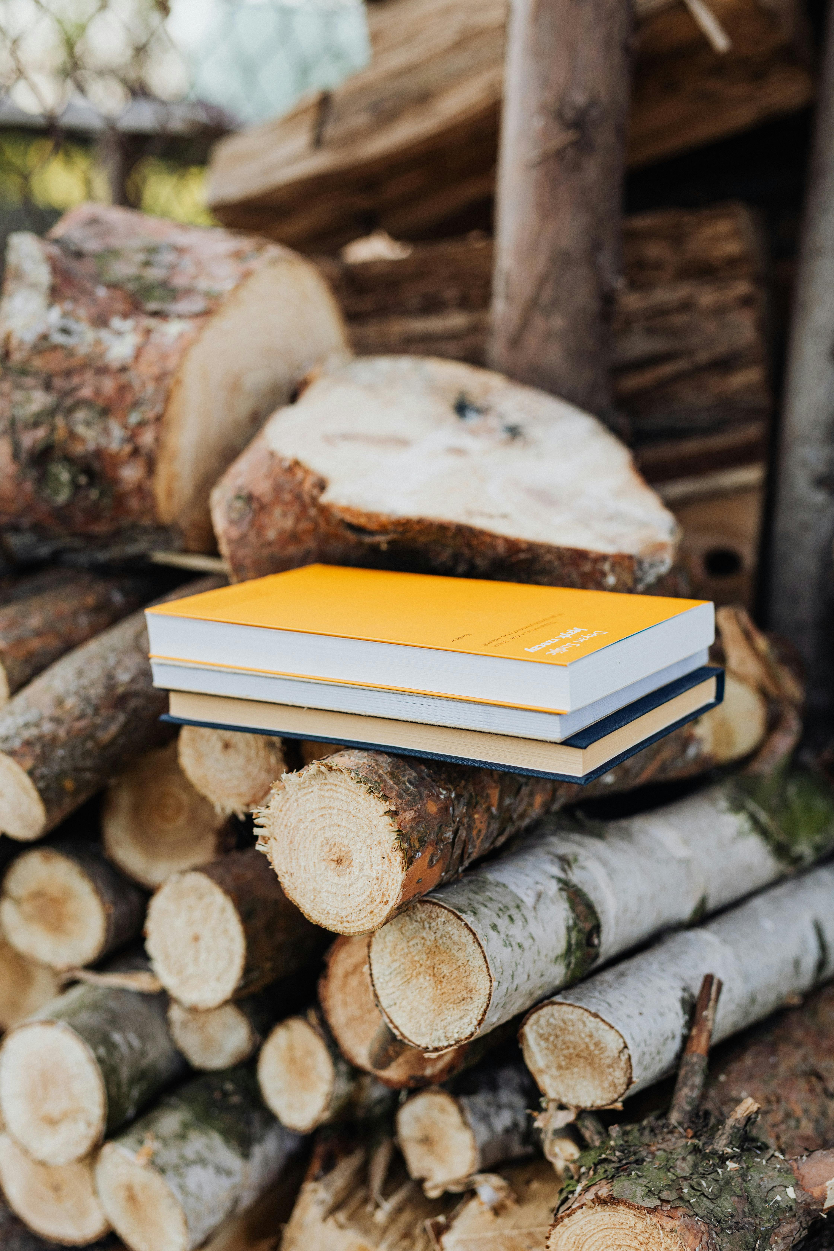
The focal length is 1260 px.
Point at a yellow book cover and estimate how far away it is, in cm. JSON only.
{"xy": [433, 613], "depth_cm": 51.2}
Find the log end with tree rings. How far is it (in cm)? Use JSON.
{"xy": [334, 848], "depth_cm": 47.1}
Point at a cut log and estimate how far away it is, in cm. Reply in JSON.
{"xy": [440, 484], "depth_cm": 60.5}
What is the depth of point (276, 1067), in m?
0.599
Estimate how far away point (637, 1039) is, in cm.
50.4
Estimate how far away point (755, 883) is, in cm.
64.6
